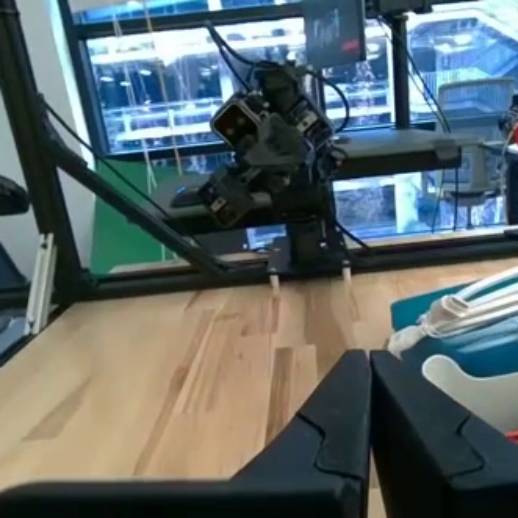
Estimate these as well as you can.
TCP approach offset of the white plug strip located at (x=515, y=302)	24.8 cm.
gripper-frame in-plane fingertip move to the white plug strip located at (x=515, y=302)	12.7 cm to the right / 8.9 cm down.
